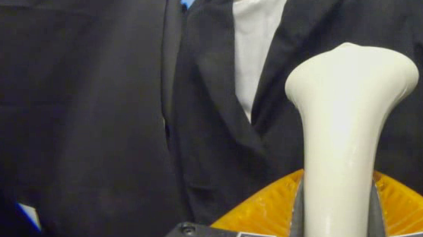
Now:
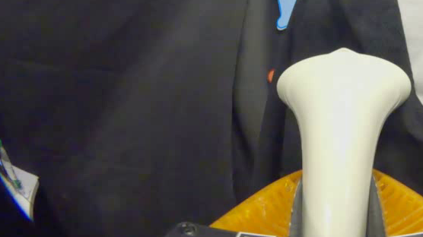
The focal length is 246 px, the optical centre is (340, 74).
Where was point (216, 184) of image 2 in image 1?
[166, 193]
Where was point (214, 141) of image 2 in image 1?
[156, 156]
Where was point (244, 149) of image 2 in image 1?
[182, 159]
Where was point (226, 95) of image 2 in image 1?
[157, 113]
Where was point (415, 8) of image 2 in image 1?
[247, 45]
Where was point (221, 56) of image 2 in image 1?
[147, 78]
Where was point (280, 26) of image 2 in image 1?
hidden
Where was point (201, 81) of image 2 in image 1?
[134, 104]
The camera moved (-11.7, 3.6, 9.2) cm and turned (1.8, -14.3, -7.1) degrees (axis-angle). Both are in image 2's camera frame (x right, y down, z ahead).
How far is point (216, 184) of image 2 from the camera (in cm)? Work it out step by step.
Same point in image 1: (166, 193)
Lens distortion: too large to triangulate
Depth by eye ≈ 64.9 cm
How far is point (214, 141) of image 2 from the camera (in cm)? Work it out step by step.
Same point in image 1: (156, 156)
Lens distortion: too large to triangulate
Depth by eye ≈ 69.3 cm
